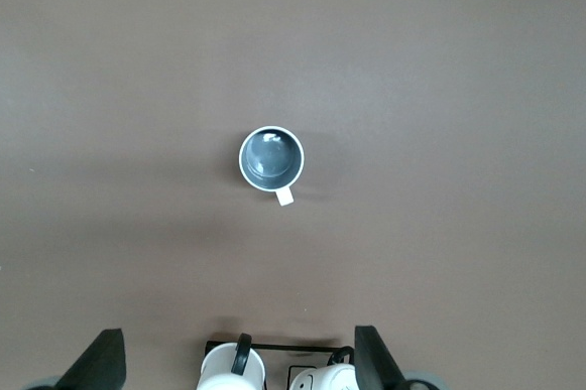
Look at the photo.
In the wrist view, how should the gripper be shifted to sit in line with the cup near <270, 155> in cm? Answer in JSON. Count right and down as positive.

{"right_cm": 2.2, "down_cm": -6.5}

